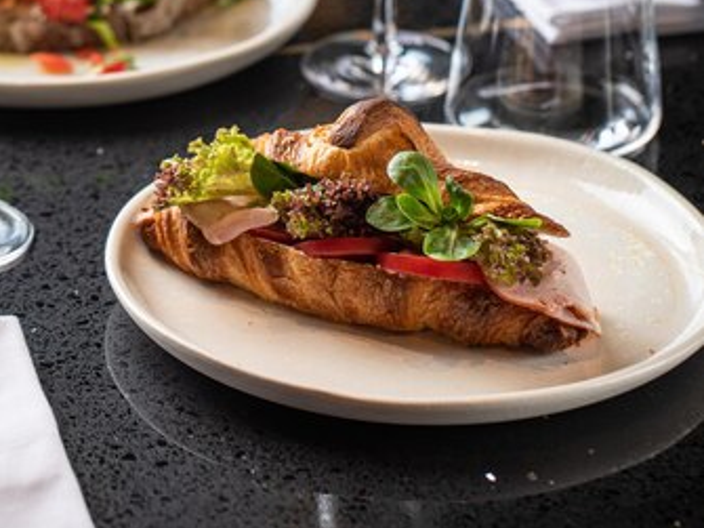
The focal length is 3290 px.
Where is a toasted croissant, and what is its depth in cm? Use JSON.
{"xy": [354, 291], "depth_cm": 121.5}
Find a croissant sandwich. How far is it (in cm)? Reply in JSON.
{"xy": [370, 234], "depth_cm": 122.6}
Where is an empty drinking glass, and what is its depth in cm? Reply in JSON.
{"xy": [560, 9], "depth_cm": 138.2}
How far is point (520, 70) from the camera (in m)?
1.40
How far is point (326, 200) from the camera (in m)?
1.22
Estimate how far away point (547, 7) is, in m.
1.41
